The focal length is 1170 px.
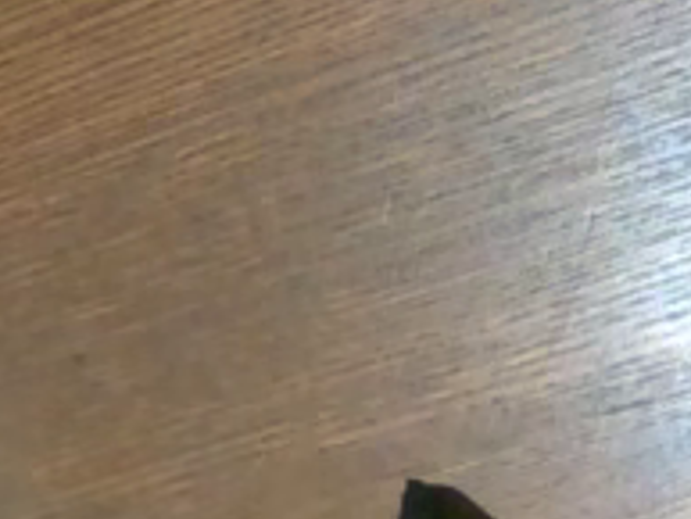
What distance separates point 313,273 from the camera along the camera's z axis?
0.822 ft

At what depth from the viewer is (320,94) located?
9.25 inches

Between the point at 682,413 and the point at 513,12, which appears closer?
the point at 513,12

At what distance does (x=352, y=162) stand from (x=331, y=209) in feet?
0.035

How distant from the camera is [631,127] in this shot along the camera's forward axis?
248mm

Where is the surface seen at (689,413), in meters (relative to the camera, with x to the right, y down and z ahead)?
(0.069, 0.031, 0.277)

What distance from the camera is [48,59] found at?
22.3 centimetres

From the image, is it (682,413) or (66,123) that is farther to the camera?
(682,413)

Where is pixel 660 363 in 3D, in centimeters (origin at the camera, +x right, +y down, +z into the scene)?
(6.2, 2.0, 27.0)

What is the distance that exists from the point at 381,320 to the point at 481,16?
0.066 metres

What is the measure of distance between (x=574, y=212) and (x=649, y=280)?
2.2 cm

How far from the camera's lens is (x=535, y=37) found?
237 mm

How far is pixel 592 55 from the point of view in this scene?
0.241 meters

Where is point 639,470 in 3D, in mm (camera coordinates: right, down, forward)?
(59, 44, 281)

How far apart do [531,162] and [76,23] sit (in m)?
0.094

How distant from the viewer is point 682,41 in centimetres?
24.2

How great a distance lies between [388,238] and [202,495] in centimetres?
7.3

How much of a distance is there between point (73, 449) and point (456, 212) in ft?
0.319

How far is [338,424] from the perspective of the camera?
0.266m

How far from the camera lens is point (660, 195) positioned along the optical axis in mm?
255
